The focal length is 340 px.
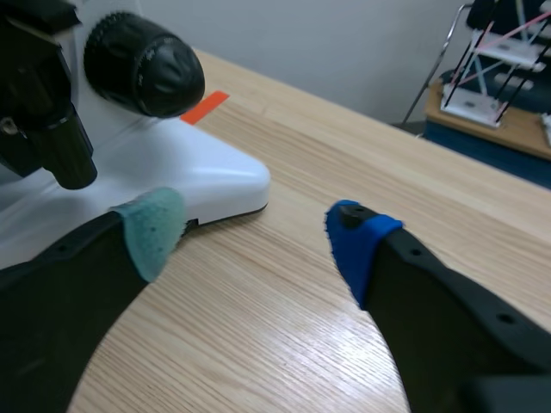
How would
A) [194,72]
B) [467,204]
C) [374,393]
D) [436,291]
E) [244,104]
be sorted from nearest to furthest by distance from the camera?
[436,291] < [194,72] < [374,393] < [467,204] < [244,104]

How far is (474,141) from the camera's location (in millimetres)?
951

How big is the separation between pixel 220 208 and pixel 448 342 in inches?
8.36

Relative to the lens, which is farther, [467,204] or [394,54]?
[394,54]

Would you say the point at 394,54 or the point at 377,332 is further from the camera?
the point at 394,54

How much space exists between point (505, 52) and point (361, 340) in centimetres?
87.7

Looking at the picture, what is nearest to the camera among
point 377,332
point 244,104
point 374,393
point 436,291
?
point 436,291

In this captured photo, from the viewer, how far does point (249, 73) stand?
45.1 cm

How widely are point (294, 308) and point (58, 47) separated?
21.0 centimetres

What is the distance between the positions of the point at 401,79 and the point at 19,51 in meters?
1.294

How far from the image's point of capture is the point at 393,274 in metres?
0.097

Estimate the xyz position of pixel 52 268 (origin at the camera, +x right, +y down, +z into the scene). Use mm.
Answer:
(-56, 16, 82)

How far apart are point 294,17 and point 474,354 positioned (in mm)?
1211

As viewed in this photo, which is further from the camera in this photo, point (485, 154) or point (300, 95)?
point (485, 154)

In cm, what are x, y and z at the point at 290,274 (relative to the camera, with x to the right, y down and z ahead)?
(0.8, 5.5, 26.8)

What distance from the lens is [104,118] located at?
227 millimetres

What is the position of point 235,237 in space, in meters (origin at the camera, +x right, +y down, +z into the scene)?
(-0.038, 0.028, 0.284)

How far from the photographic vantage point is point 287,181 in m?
0.332

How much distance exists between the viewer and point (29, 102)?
151 mm

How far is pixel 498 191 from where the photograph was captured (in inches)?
13.71

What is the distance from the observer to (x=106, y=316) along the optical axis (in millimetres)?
102

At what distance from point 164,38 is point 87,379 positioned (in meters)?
0.211

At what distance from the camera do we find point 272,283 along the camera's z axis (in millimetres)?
261
